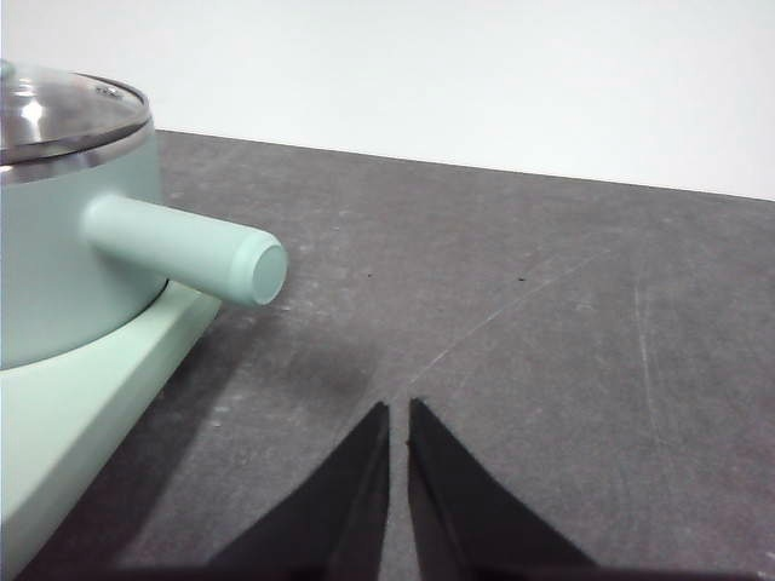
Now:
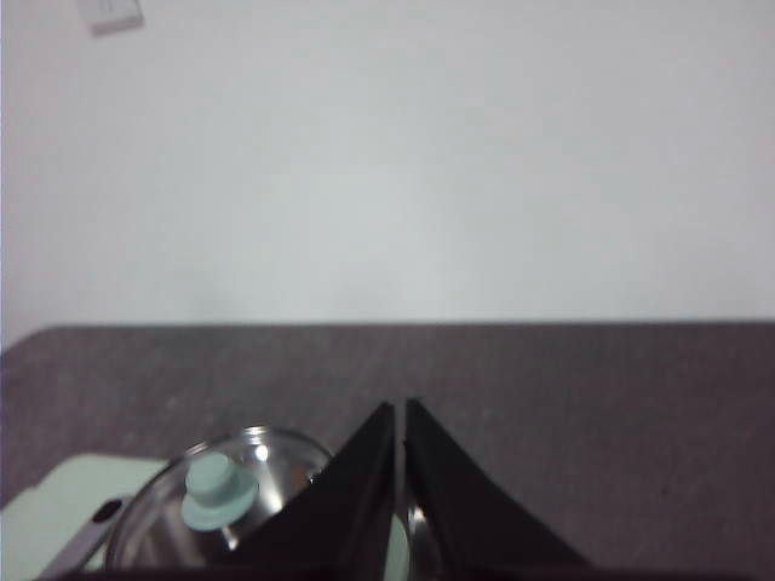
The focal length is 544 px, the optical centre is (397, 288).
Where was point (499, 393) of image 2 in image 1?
[361, 199]
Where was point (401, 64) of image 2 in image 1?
out of view
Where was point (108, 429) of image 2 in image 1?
out of view
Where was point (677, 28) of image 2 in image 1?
out of view
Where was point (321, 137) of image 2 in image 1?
out of view
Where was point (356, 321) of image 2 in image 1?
[205, 133]
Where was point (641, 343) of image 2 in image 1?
[510, 183]
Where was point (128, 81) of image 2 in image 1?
out of view
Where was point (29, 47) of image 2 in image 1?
out of view
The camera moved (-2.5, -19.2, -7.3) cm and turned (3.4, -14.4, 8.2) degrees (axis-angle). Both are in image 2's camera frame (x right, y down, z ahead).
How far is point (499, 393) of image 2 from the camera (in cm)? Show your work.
Same point in image 1: (361, 199)
Lens distortion: small
With the camera's turn undone = (361, 199) rotated by (-3.4, 14.4, -8.2) degrees = (488, 227)
Parallax in y = 227 - 393 = -166 px
Pixels from centre = 227 - 288 = -61 px
Depth = (focal length × move down - pixels from centre × move ahead) / parallax = (544 × (-19.2) - (-61) × (-7.3)) / (-166) = (-10444.8 - 445.3) / (-166) = -10890.1 / (-166) = 65.6 cm
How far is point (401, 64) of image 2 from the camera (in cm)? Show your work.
Same point in image 1: out of view, so can't triangulate
Depth by eye ≈ 66.8 cm
